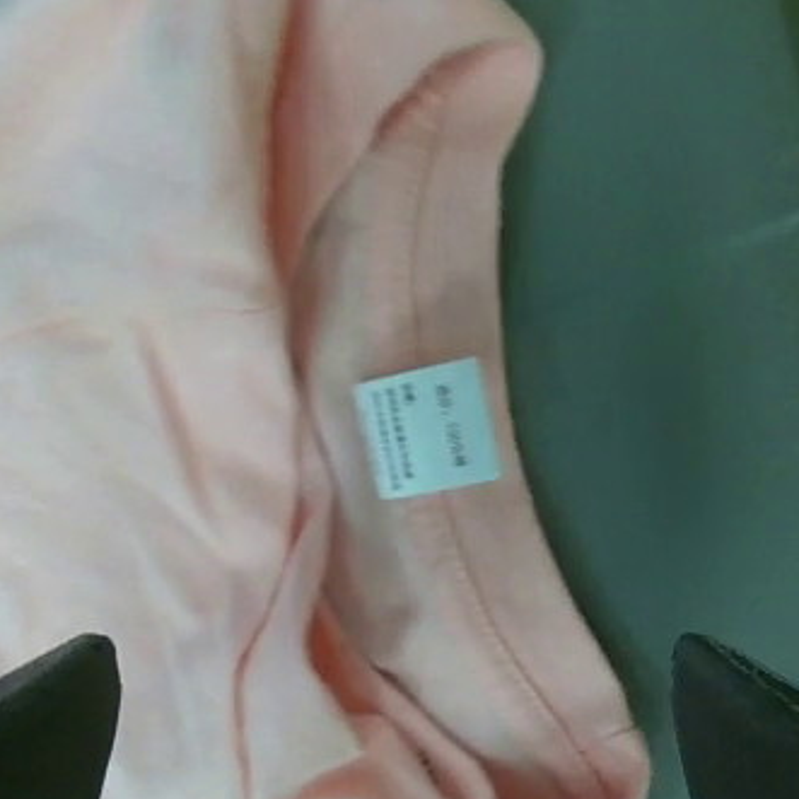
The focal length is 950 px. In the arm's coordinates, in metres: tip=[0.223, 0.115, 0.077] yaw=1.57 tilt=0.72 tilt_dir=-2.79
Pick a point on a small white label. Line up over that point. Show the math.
Small white label: pixel (426, 416)
Going straight down, the gripper lands at: (475, 569)
Gap right in the image ≈ -0.008 m
Gap up in the image ≈ 0.034 m
Image right, in the arm's axes = (cos(yaw), sin(yaw)) = (cos(1.57), sin(1.57)) = (0.001, 1.000)
Image up, in the arm's axes = (-sin(yaw), cos(yaw)) = (-1.000, 0.001)
Move = gap right · image right + gap up · image up = -0.008 · (0.001, 1.000) + 0.034 · (-1.000, 0.001) = (-0.034, -0.008) m
Target = tip + move = (0.223, 0.115) + (-0.034, -0.008) = (0.189, 0.107) m
Length of the move = √((-0.034)² + (-0.008)²) = 0.035 m
Lined up before the move (within 0.02 m)? 0.035 ≥ 0.02, so no
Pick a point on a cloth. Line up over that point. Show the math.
Cloth: pixel (27, 295)
Going straight down, the gripper lands at: (475, 569)
Gap right in the image ≈ -0.101 m
Gap up in the image ≈ 0.058 m
Image right, in the arm's axes = (cos(yaw), sin(yaw)) = (cos(1.57), sin(1.57)) = (0.001, 1.000)
Image up, in the arm's axes = (-sin(yaw), cos(yaw)) = (-1.000, 0.001)
Move = gap right · image right + gap up · image up = -0.101 · (0.001, 1.000) + 0.058 · (-1.000, 0.001) = (-0.058, -0.101) m
Target = tip + move = (0.223, 0.115) + (-0.058, -0.101) = (0.165, 0.014) m
Length of the move = √((-0.058)² + (-0.101)²) = 0.116 m
Lined up before the move (within 0.02 m)? 0.116 ≥ 0.02, so no
